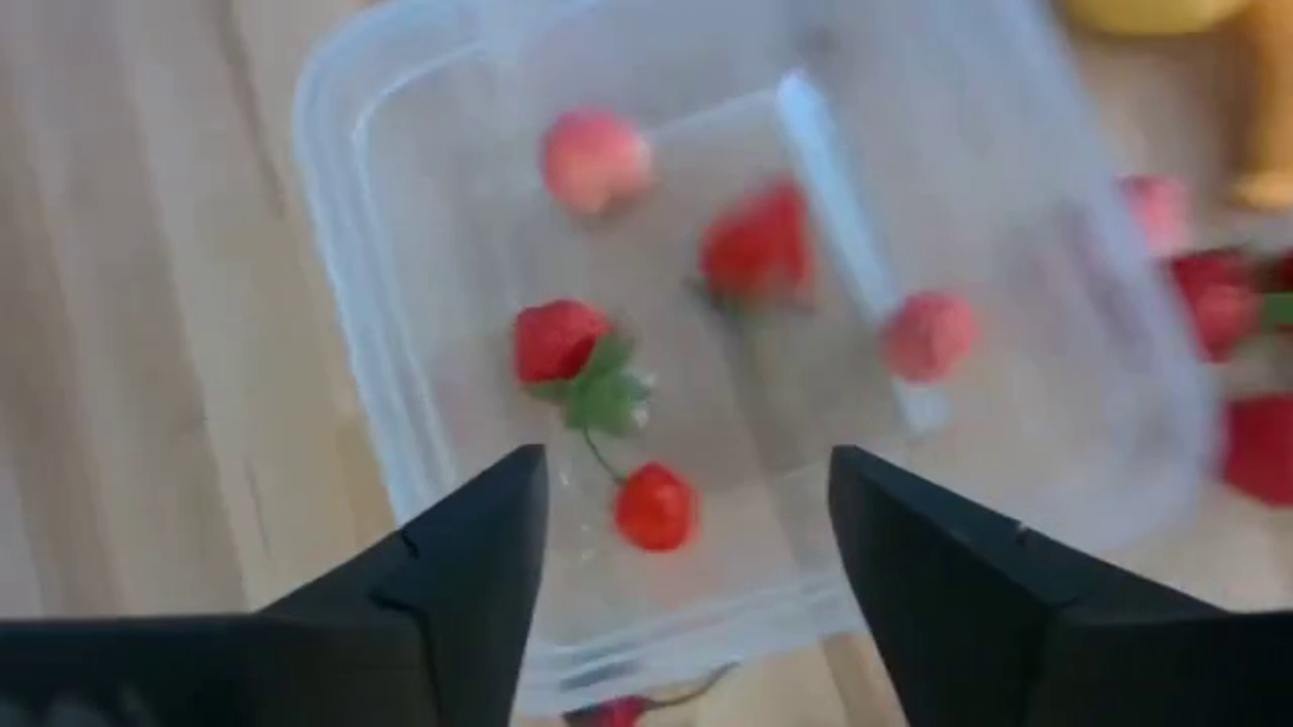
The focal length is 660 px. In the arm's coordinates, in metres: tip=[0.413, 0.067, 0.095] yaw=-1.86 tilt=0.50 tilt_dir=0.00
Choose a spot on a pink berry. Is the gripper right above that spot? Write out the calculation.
Pink berry: pixel (594, 144)
Going straight down, the gripper lands at: (725, 461)
Error right in the image ~ -0.036 m
Error up in the image ~ 0.092 m
Image right, in the arm's axes = (cos(yaw), sin(yaw)) = (cos(-1.86), sin(-1.86)) = (-0.285, -0.958)
Image up, in the arm's axes = (-sin(yaw), cos(yaw)) = (0.958, -0.285)
Move = error right * image right + error up * image up = -0.036 * (-0.285, -0.958) + 0.092 * (0.958, -0.285) = (0.098, 0.008) m
Target = tip + move = (0.413, 0.067) + (0.098, 0.008) = (0.511, 0.075) m
Length of the move = sqrt(0.098**2 + 0.008**2) = 0.098 m
Lined up (within 0.02 m)? 0.098 >= 0.02, so no
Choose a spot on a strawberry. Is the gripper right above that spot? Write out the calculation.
Strawberry: pixel (1259, 414)
Going straight down, the gripper lands at: (725, 461)
Error right in the image ~ 0.143 m
Error up in the image ~ 0.013 m
Image right, in the arm's axes = (cos(yaw), sin(yaw)) = (cos(-1.86), sin(-1.86)) = (-0.285, -0.958)
Image up, in the arm's axes = (-sin(yaw), cos(yaw)) = (0.958, -0.285)
Move = error right * image right + error up * image up = 0.143 * (-0.285, -0.958) + 0.013 * (0.958, -0.285) = (-0.028, -0.141) m
Target = tip + move = (0.413, 0.067) + (-0.028, -0.141) = (0.385, -0.074) m
Length of the move = sqrt((-0.028)**2 + (-0.141)**2) = 0.144 m
Lined up (within 0.02 m)? 0.144 >= 0.02, so no
